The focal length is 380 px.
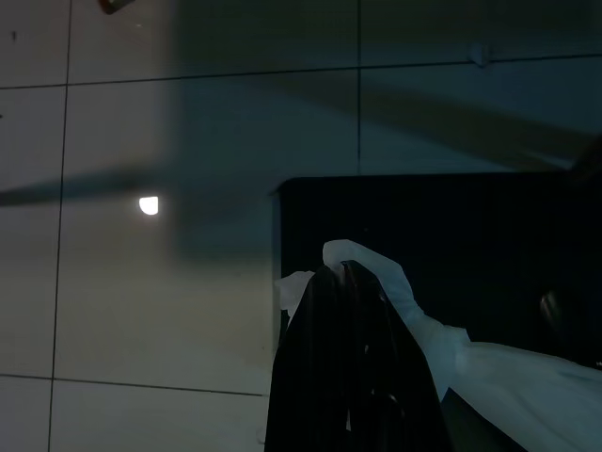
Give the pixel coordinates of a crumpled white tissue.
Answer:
[415, 325]

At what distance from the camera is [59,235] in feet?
2.491

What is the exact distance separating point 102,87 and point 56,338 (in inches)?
20.11

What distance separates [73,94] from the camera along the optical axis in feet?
2.544

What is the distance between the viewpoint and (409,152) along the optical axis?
0.659m

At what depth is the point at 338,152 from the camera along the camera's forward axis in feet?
2.220

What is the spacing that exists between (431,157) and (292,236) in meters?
0.276

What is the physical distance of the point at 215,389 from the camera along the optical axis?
68.8cm

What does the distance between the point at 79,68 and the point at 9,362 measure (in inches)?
24.06

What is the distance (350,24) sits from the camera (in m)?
0.694

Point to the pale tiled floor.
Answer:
(112, 282)

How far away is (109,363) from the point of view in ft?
2.390

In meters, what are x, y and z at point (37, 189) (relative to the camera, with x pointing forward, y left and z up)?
(0.775, 0.549, 0.078)

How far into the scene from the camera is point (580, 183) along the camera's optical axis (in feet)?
2.022

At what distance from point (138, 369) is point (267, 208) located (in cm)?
39.1

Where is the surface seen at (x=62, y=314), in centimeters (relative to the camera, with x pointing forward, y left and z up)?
(75.0, 48.0, -17.1)

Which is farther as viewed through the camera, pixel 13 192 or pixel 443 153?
pixel 13 192
